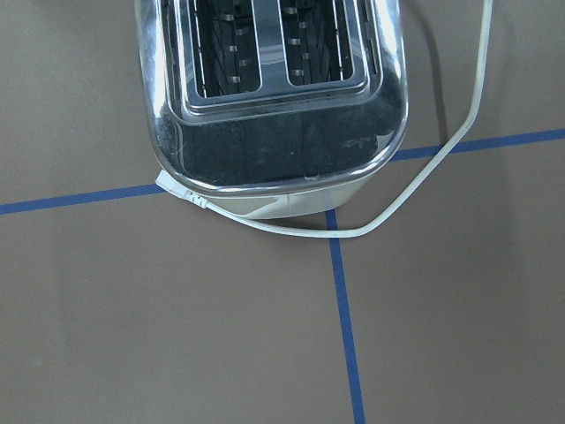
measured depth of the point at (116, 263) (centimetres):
40.8
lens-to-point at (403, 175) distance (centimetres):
40.4
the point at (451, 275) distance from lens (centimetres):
39.4
